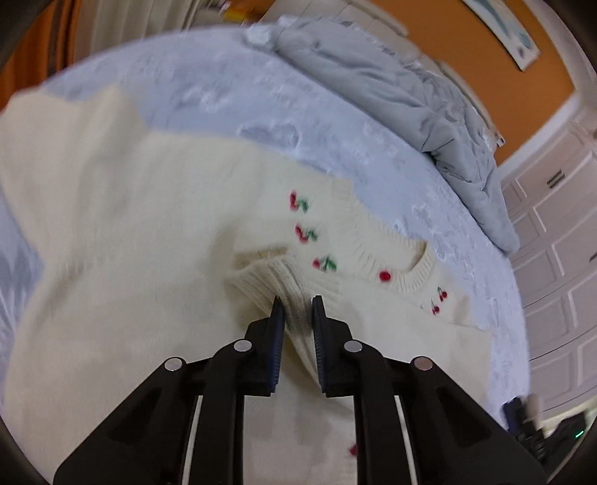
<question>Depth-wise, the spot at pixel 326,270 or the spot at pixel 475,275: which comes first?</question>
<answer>The spot at pixel 326,270</answer>
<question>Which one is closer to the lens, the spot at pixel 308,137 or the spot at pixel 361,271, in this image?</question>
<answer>The spot at pixel 361,271</answer>
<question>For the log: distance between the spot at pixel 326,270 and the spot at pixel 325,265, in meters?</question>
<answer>0.006 m</answer>
